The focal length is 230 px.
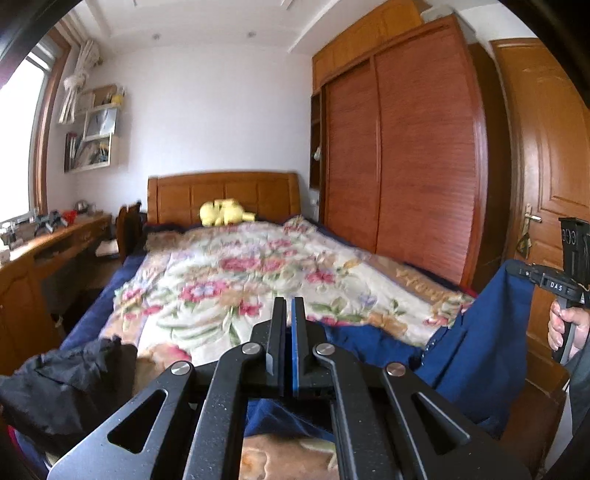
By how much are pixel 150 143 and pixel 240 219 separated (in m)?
1.10

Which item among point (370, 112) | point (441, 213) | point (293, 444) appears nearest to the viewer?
point (293, 444)

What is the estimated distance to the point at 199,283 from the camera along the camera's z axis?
0.89 meters

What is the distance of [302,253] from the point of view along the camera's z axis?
125.1cm

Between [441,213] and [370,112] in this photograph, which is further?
[370,112]

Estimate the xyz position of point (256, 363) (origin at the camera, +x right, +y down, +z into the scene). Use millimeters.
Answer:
(-12, 42, 75)

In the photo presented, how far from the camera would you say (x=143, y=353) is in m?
0.45

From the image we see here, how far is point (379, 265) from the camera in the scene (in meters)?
0.94

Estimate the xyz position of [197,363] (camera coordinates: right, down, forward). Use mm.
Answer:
(-216, 272, 454)

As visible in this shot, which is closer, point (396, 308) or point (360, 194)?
point (396, 308)

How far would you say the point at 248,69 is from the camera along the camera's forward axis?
5.412ft

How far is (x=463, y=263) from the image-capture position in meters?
0.74

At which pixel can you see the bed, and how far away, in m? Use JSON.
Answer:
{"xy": [229, 266], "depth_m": 1.097}

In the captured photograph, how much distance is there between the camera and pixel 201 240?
4.897ft

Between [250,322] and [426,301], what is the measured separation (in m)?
0.60

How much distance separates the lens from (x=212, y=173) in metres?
1.84

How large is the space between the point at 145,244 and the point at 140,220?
0.884ft

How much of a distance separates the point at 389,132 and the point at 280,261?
930mm
